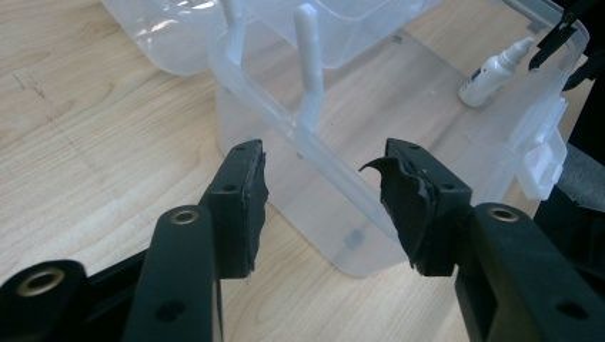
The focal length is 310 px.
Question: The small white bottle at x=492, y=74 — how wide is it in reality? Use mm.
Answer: 28

